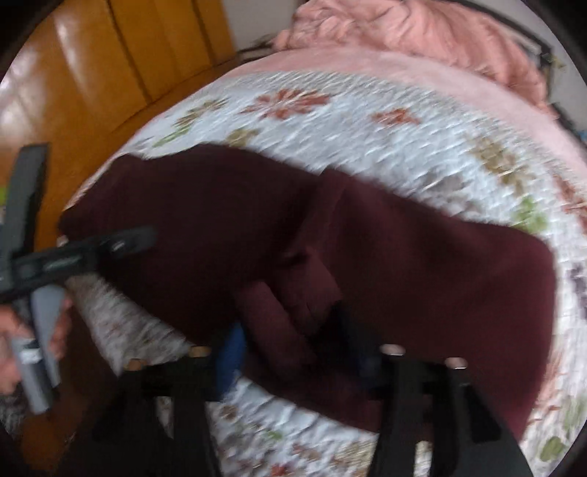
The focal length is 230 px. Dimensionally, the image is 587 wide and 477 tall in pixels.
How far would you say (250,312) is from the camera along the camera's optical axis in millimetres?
114

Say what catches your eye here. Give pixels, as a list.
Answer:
- pants (421, 264)

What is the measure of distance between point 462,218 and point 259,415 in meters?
0.23

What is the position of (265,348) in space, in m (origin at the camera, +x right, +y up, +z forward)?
(-0.014, -0.051, 0.108)

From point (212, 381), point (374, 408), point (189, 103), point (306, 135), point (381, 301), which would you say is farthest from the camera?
point (189, 103)

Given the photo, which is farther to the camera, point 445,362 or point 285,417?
point 285,417

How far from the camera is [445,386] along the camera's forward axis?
5.4cm

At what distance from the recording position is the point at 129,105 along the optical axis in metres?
0.99

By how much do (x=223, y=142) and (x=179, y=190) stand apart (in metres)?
0.12

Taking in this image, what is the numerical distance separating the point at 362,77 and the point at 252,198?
45.0 cm

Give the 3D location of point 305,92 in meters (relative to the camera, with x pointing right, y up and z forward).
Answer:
(0.024, 0.306, 0.359)

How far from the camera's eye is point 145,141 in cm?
39.1

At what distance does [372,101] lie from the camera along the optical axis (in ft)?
1.01

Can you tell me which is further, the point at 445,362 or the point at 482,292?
the point at 482,292

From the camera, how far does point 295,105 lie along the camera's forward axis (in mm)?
327

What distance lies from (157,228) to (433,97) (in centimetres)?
53.1

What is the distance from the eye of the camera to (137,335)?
0.16 meters

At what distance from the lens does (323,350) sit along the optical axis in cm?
11.6
